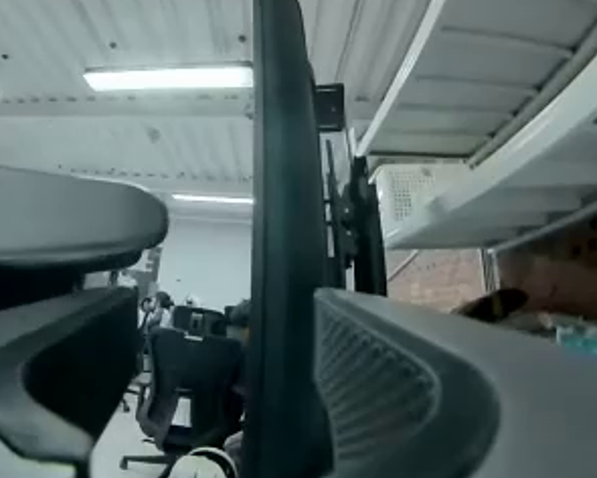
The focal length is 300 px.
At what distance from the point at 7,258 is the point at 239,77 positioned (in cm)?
185.1

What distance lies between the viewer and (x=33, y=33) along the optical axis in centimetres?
133.0

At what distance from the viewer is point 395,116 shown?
3.476 ft

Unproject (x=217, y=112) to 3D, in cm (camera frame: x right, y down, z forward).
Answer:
(-65.9, -105.0, 233.8)

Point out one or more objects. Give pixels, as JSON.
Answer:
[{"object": "screen", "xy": [282, 244]}]

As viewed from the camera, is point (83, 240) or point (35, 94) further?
point (35, 94)

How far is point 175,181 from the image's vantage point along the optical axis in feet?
13.52

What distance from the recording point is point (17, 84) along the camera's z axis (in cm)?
183.2

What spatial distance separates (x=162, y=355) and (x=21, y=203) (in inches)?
69.82

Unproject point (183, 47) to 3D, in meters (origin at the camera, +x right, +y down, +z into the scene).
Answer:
(-0.784, -1.341, 1.753)

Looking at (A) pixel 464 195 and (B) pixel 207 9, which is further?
(B) pixel 207 9

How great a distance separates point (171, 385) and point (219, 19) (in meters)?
2.24

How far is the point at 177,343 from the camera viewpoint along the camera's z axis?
1601mm

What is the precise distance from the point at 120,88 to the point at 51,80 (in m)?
1.11

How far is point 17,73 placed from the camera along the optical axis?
170.3cm

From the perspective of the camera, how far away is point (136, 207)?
0.320 feet

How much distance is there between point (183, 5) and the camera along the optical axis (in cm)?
139.6

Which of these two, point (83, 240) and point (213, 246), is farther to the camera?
point (213, 246)
